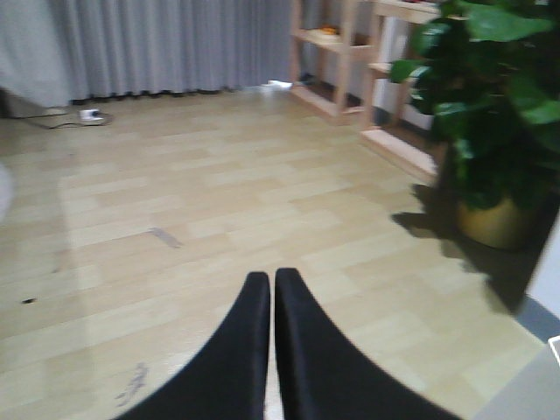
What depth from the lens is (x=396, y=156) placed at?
2.357 meters

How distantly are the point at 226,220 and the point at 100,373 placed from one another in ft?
2.618

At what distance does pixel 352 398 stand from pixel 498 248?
1.887 metres

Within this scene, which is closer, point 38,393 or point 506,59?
point 38,393

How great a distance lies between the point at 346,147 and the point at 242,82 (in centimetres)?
121.6

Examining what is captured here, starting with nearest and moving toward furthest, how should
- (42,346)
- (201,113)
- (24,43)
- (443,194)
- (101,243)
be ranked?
(42,346) → (101,243) → (443,194) → (24,43) → (201,113)

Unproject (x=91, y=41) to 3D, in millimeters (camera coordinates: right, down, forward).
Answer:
(-1151, -959, 2791)

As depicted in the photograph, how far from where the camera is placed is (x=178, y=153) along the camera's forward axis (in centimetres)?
235.2

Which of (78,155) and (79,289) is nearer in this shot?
(79,289)

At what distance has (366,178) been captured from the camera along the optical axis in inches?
87.54

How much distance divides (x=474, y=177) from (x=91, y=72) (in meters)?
2.459

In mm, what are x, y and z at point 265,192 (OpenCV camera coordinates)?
(-28, 7, 2034)

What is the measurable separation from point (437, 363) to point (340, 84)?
190.0cm

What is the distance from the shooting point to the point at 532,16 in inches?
48.64

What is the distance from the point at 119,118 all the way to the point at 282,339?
2878 mm

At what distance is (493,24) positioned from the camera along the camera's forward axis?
1.191 metres

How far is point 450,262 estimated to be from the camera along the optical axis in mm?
1652

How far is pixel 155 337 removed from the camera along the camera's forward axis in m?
1.257

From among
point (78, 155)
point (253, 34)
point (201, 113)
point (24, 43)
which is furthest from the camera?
point (253, 34)

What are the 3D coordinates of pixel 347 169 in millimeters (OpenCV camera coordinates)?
(405, -117, 2306)

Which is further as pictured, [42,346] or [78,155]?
[78,155]

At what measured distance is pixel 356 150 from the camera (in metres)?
2.525

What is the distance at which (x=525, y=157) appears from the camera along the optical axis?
1448 millimetres
